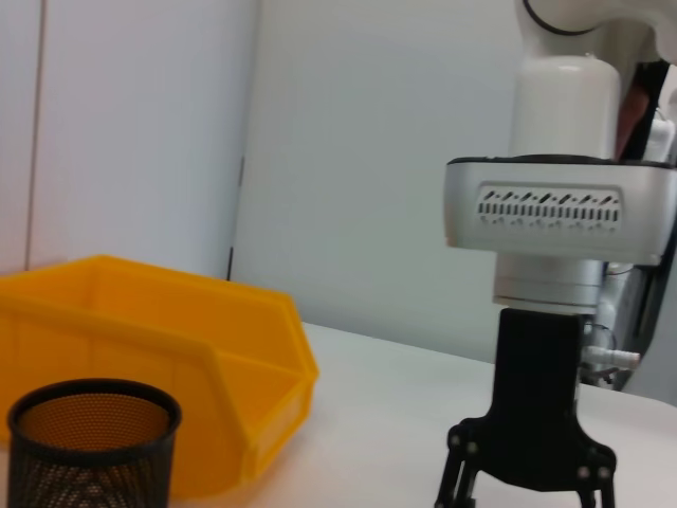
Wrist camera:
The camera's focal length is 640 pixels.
I need to know which is nearer the camera, the bin near 159,349 or the spot at 652,357.

The bin near 159,349, I think.

Camera distance of the spot at 41,216 in meters?

The depth is 0.536 metres.

How far from the bin near 159,349 is the spot at 59,374 in meters?

Around 0.083 metres.

What's the distance from my viewpoint to the spot at 183,325 in meters?

0.549 metres or so.

I'm checking: the spot at 376,255 further than 0.69 metres from the camera? (Y/N)

Y

How much distance separates the camera from the spot at 532,187 in meters?

Estimated at 0.331 metres.

The spot at 59,374 further away than the spot at 40,150? (Y/N)

N

